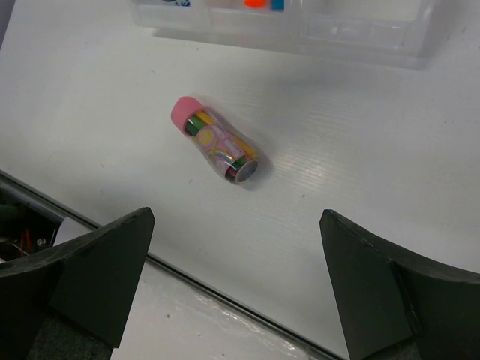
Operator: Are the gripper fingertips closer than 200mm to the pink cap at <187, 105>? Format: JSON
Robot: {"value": false}
